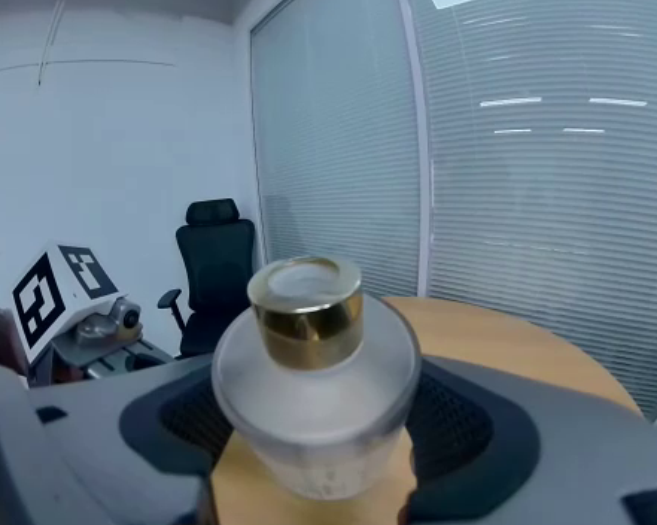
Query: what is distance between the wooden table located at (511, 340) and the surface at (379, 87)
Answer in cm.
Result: 95.4
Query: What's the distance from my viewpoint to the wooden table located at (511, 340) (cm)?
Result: 49.9
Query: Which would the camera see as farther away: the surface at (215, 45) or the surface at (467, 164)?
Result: surface at (215, 45)
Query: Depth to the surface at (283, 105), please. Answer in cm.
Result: 105.3
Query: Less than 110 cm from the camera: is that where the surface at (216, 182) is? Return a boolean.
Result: false
